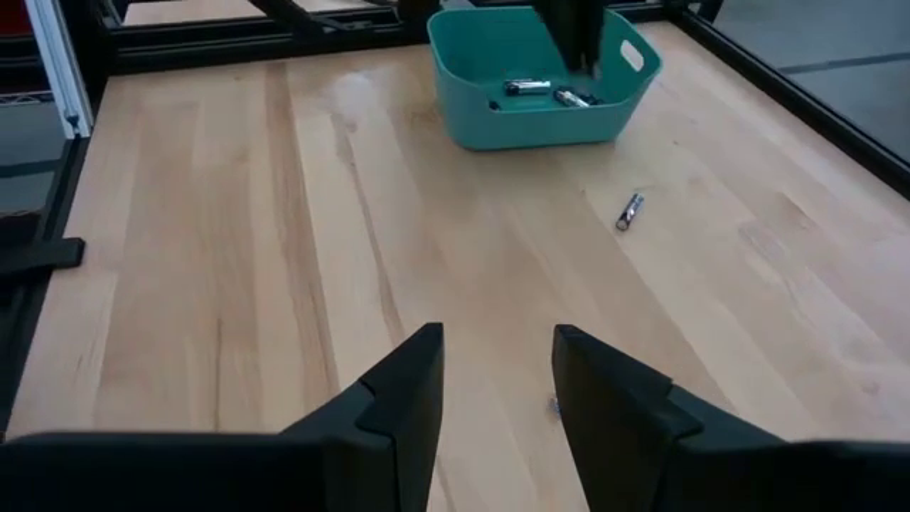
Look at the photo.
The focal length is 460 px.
I need to line up with the small battery at (636, 201). How far sideways?

0.144 m right.

How far does the TCP still need to travel forward to reach the level of the small battery at (636, 201)?

Approx. 0.300 m.

